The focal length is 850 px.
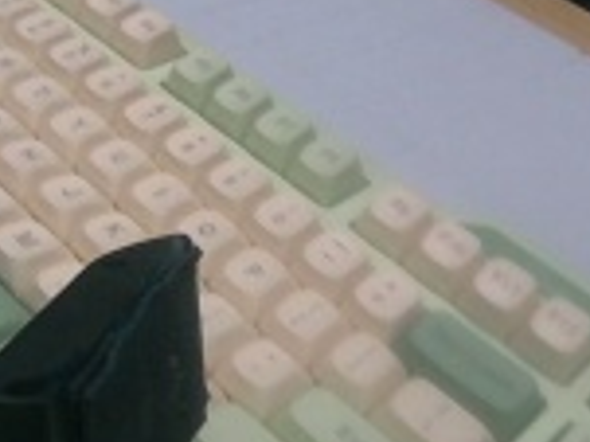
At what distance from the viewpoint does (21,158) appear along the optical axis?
0.24 metres

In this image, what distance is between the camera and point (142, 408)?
0.08 meters

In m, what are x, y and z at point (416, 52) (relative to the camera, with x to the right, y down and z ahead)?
(0.057, -0.078, 0.395)

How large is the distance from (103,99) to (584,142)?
20.4cm

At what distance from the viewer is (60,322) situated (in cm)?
8.1

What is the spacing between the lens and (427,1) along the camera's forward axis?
0.44 metres

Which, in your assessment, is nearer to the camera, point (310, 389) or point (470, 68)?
point (310, 389)

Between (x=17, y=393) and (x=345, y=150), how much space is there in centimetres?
19.4

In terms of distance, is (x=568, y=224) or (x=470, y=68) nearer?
(x=568, y=224)

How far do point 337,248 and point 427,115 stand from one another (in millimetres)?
144

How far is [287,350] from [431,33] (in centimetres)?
24.8

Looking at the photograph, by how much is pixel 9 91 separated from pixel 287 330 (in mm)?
123

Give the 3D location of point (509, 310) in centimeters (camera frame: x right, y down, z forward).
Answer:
(5.7, 2.3, 21.7)

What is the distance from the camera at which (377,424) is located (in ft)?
0.64

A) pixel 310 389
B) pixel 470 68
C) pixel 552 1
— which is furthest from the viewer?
pixel 552 1

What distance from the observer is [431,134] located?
1.130 feet

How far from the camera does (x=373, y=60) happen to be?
382 millimetres

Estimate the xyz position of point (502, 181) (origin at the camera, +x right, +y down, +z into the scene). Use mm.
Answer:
(82, -15, 328)

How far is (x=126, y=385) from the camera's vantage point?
0.08 m

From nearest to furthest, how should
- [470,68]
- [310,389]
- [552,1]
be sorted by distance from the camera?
[310,389] < [470,68] < [552,1]

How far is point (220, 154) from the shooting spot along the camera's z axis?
253 millimetres

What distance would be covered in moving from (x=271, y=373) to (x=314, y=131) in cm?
9.1
